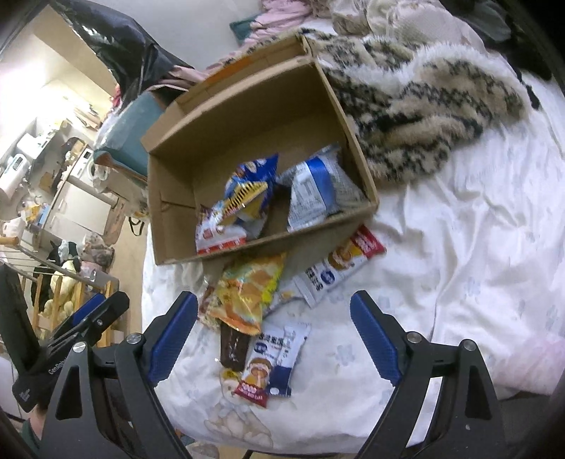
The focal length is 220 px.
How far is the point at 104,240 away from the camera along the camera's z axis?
2.032 meters

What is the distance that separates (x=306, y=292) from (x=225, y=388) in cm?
17.3

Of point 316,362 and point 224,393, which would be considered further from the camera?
point 224,393

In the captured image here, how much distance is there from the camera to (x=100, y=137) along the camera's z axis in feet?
2.283

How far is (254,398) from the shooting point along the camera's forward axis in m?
0.196

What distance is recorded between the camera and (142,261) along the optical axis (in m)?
1.338

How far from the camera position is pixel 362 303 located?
0.316 ft

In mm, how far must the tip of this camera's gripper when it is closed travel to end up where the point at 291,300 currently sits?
133

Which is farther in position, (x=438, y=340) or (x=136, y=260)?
(x=136, y=260)

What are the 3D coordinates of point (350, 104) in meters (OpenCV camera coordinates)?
(0.112, -0.190, 0.262)

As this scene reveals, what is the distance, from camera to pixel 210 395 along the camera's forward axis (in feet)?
0.773

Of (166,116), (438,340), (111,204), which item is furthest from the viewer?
(111,204)

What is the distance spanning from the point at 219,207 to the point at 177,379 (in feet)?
0.933

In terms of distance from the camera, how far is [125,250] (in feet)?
5.133

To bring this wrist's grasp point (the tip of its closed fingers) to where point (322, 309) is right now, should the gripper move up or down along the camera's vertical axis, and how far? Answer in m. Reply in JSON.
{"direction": "down", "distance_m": 0.048}

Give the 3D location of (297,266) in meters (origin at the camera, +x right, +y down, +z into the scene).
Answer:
(0.029, 0.038, 0.267)

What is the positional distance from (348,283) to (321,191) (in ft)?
0.344

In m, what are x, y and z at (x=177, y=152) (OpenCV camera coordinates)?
(-0.158, -0.135, 0.312)

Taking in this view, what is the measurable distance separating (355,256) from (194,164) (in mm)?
315

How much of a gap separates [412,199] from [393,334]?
0.209 metres

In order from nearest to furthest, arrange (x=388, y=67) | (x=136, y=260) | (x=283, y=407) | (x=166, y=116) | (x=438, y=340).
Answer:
1. (x=438, y=340)
2. (x=283, y=407)
3. (x=388, y=67)
4. (x=166, y=116)
5. (x=136, y=260)

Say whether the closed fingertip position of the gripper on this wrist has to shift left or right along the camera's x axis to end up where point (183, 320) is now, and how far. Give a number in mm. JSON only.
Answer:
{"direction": "left", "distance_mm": 45}

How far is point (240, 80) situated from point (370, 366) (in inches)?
19.61

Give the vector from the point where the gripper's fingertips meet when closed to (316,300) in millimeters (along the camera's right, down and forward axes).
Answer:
(46, 36, 103)

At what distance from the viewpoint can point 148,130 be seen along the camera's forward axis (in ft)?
0.986

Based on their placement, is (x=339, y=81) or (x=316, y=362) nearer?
(x=316, y=362)

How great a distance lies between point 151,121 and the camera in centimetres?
65.9
